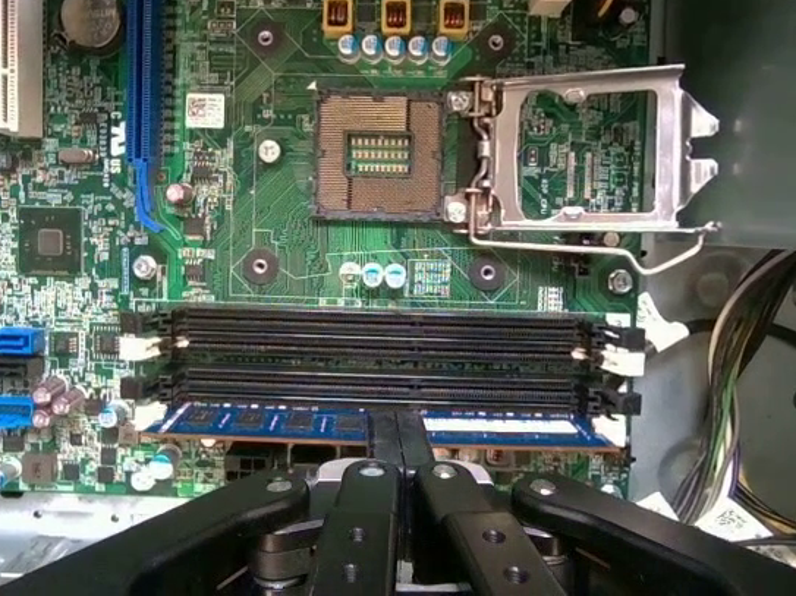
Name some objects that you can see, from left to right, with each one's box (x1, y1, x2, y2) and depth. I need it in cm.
blue expansion slot: [145, 403, 616, 450]; 18.0 cm
black RAM slot: [173, 349, 597, 378]; 18.7 cm
metal CPU socket bracket: [444, 64, 718, 259]; 18.4 cm

